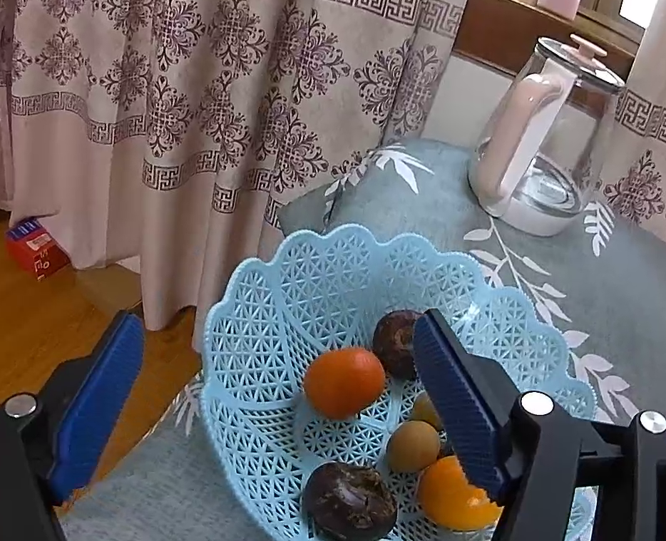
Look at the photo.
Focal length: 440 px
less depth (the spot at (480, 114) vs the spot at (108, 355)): The spot at (108, 355).
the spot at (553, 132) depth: 44.4 centimeters.
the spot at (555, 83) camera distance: 34.4 centimeters.
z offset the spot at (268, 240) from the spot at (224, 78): 16.9 centimeters.
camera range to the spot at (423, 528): 18.8 centimeters.
